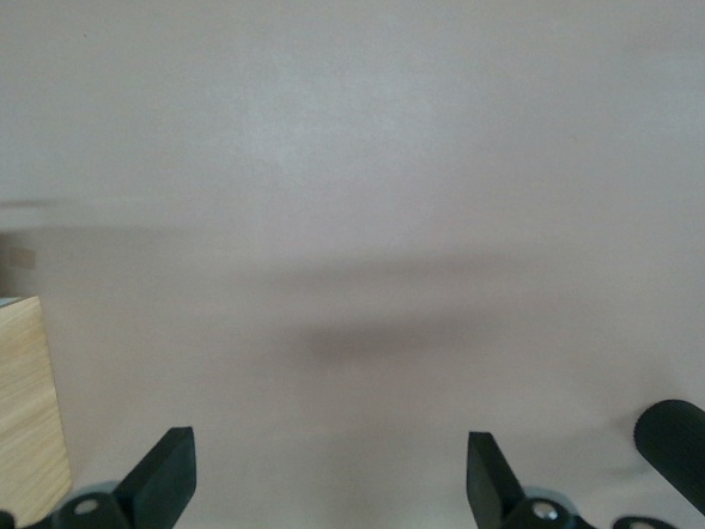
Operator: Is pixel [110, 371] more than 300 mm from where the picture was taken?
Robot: Yes
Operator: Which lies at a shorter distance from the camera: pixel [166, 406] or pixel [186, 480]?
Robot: Should be pixel [186, 480].
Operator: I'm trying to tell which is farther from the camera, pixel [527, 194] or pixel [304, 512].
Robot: Pixel [304, 512] lies farther out.
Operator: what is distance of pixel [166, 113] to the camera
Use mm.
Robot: I'd say 516 mm.
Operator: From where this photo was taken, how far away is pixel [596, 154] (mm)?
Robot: Looks like 522 mm.
